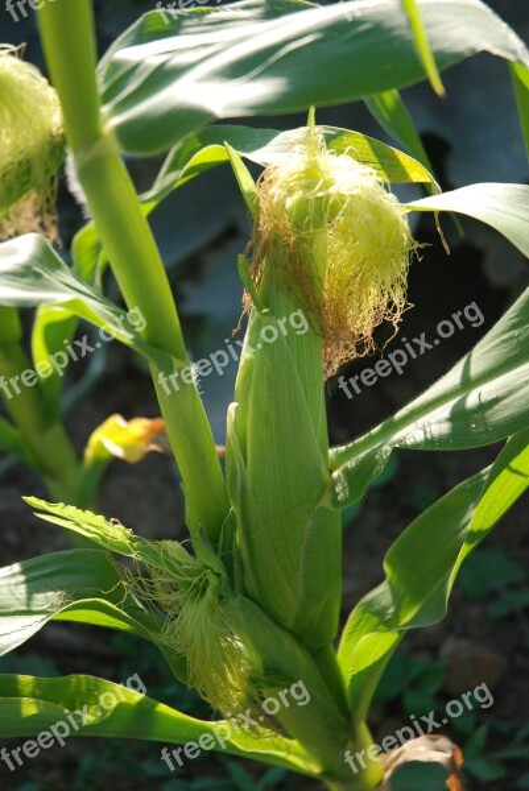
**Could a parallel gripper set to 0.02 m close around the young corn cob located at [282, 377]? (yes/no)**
No

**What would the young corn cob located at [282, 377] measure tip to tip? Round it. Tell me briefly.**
Estimated 0.22 m.

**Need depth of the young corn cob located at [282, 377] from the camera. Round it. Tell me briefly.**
0.72 m, roughly.

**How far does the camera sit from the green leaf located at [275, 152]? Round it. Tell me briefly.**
Approximately 0.76 m.

